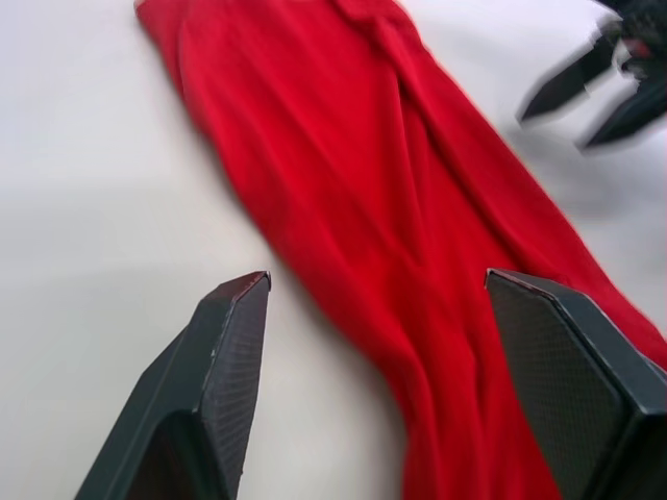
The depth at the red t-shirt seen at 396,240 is 19.7 cm.
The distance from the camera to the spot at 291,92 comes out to 23.7 cm.
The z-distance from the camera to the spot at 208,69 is 22.8 cm.
